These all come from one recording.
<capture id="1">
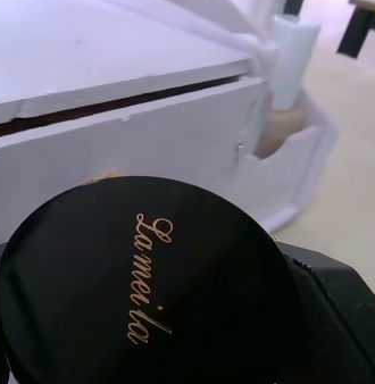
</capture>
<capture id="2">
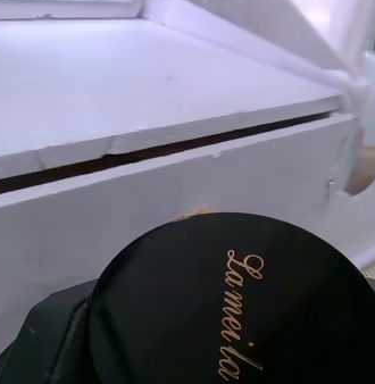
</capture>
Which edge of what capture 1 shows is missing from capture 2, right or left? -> right
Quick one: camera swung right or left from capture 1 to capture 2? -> left
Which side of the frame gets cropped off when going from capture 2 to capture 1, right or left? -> left
